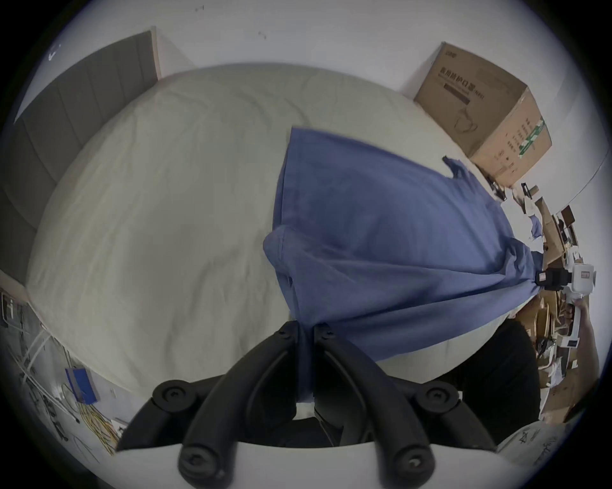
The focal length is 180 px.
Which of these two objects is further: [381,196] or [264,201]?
[381,196]

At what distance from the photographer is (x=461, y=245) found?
0.803ft

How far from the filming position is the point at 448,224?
257 millimetres

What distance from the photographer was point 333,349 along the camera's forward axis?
74 mm

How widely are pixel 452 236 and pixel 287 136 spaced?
334 millimetres

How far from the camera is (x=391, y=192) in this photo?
0.819 feet

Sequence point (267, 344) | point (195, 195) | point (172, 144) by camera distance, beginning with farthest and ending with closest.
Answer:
point (172, 144), point (195, 195), point (267, 344)

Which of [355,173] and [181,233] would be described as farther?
[355,173]

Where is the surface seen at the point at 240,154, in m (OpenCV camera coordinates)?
(-0.101, -0.138, 0.241)

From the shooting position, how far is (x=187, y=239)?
176 mm

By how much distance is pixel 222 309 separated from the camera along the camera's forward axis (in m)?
0.155

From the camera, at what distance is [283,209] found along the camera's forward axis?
20.8cm

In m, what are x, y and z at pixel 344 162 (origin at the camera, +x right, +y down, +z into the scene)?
(0.059, -0.128, 0.257)

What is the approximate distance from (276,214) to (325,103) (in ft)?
1.239

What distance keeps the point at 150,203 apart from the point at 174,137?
16.2 cm

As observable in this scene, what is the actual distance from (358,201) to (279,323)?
175 millimetres

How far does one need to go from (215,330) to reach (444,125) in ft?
3.646

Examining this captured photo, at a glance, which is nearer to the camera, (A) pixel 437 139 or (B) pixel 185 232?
(B) pixel 185 232

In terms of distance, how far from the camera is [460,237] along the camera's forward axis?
0.254m

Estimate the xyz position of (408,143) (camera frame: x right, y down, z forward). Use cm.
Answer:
(25.7, -25.6, 36.2)

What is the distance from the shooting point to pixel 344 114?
0.359 metres

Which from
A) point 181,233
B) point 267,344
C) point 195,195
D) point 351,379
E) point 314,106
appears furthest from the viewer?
point 314,106

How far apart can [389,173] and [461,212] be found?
190 mm
